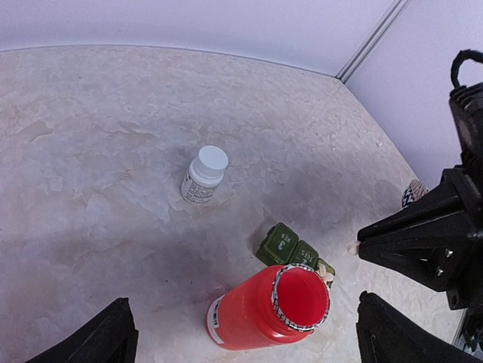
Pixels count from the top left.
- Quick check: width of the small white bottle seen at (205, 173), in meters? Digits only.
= 0.032
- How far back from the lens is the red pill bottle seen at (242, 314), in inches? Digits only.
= 5.8
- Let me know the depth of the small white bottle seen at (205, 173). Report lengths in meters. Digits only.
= 0.236
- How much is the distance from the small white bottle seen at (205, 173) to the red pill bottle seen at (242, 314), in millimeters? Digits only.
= 128
